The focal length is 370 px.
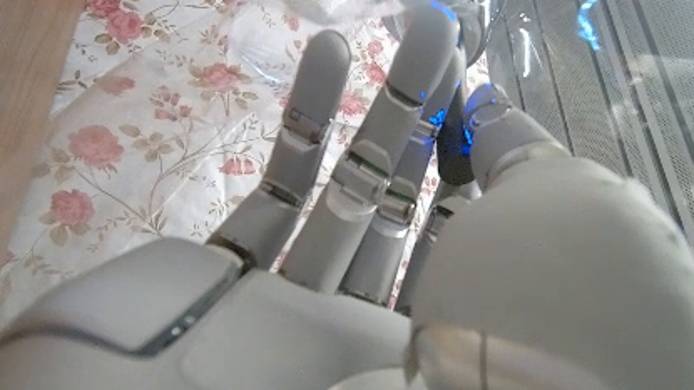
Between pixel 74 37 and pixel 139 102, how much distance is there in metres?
0.132

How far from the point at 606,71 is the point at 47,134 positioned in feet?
5.476

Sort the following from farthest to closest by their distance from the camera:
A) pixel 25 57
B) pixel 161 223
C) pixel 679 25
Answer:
1. pixel 679 25
2. pixel 161 223
3. pixel 25 57

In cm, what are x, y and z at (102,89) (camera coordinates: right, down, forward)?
(-37.0, -14.8, 62.9)

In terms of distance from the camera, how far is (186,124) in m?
0.657

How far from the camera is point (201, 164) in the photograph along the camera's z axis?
652 millimetres

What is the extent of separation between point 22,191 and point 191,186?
0.644 feet

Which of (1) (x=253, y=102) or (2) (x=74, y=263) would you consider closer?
(2) (x=74, y=263)

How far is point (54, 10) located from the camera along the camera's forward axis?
1.872 feet

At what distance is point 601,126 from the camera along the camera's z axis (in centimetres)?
134.8

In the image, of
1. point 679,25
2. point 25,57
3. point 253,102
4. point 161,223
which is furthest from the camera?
point 679,25

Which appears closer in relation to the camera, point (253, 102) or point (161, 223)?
point (161, 223)

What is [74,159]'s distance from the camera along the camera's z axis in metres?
0.584

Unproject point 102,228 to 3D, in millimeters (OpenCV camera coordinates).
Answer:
(-342, 46, 574)

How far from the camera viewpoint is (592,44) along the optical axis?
4.701ft

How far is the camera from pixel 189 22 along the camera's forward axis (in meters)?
0.722

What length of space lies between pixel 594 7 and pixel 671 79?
1.606ft

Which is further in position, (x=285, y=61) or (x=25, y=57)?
(x=285, y=61)

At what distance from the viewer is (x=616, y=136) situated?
1282mm

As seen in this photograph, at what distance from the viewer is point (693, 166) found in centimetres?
102.7

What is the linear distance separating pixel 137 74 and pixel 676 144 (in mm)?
1460

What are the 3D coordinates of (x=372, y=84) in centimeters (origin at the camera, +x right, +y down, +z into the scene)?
(6.0, -22.2, 82.1)

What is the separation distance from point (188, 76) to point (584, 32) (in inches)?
61.53
